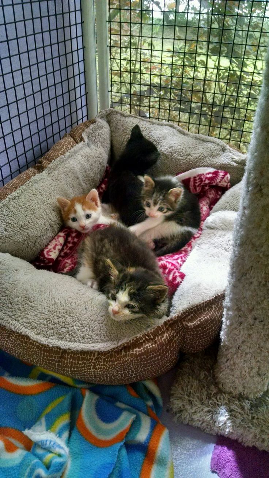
### The grey and white kitten at (123,274) — how wide is it in reality?
1: 114mm
2: 242mm
3: 517mm
4: 53mm
1

### The orange and white kitten at (84,211) — how wide is it in reality?
1: 92mm
2: 184mm
1

### Who is nearer to the camera, the grey and white kitten at (123,274) or the orange and white kitten at (84,211)?
1: the orange and white kitten
2: the grey and white kitten
2

### Could you tell me how far apart the grey and white kitten at (123,274) and the orange and white kitten at (84,211) really are?
1: 250mm
2: 399mm
1

